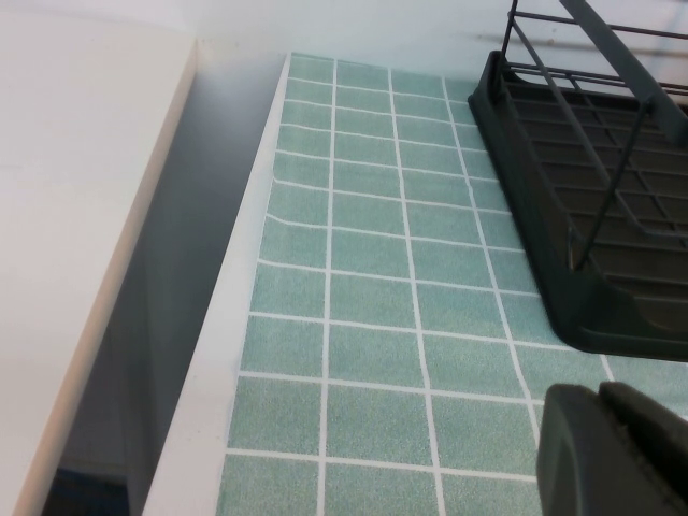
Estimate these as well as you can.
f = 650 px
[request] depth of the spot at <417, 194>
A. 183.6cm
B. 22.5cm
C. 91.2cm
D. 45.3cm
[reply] D.
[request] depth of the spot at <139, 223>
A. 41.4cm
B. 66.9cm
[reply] A.
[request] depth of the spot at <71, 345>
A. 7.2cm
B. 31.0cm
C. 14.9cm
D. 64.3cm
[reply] B.
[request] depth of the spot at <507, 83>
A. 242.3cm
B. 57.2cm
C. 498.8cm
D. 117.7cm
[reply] B.
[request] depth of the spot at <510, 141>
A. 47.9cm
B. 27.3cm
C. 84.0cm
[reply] A.
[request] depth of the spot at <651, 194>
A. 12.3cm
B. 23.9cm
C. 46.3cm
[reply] C.
